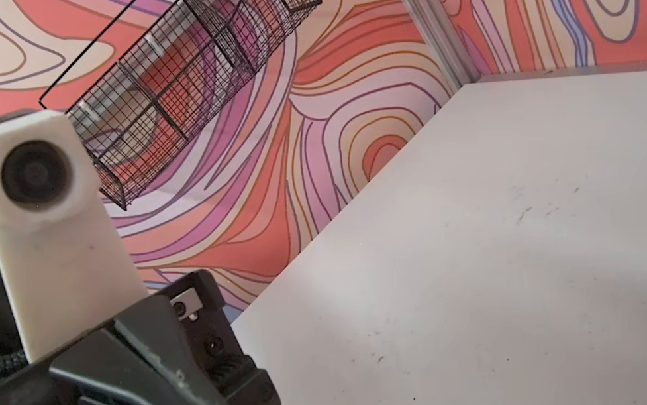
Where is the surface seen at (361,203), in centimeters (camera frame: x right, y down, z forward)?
(5.6, 0.5, 73.4)

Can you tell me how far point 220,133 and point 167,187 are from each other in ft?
0.387

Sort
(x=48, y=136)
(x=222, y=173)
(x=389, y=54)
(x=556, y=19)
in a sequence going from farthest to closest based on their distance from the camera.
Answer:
(x=389, y=54) → (x=222, y=173) → (x=556, y=19) → (x=48, y=136)

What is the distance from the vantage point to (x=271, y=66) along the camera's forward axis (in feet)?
2.382

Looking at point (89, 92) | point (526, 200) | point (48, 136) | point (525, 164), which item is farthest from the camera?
point (89, 92)

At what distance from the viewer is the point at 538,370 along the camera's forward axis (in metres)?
0.356

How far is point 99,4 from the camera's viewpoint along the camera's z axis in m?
0.611

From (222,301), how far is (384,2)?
0.692 m

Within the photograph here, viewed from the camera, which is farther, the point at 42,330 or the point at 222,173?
the point at 222,173

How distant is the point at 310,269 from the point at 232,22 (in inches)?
14.18

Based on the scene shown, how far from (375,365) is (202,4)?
51.0 centimetres

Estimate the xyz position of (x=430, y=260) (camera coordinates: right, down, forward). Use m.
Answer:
(0.119, 0.065, 0.526)

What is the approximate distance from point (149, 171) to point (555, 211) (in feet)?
1.706

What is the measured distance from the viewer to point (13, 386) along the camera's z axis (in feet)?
0.418

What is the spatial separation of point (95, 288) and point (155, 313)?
0.035 metres

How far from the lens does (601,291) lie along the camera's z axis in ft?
1.233

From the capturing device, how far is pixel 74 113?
0.592 m

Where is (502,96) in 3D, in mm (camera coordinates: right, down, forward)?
(254, -141, 702)

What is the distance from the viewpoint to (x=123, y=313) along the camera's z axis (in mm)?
150

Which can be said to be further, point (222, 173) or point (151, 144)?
point (222, 173)

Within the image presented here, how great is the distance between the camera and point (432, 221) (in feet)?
1.906

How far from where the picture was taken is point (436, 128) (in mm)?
759

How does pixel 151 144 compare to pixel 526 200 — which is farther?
pixel 151 144
